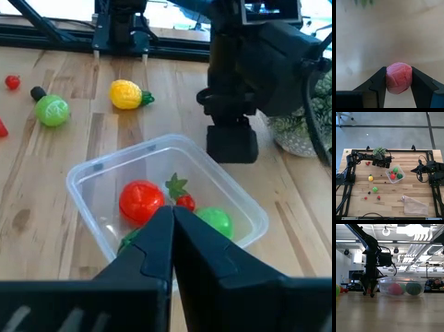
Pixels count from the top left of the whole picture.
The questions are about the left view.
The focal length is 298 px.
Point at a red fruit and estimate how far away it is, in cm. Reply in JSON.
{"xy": [140, 200], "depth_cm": 34.7}
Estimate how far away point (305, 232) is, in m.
0.40
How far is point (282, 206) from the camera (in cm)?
42.3
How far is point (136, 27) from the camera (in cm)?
66.8
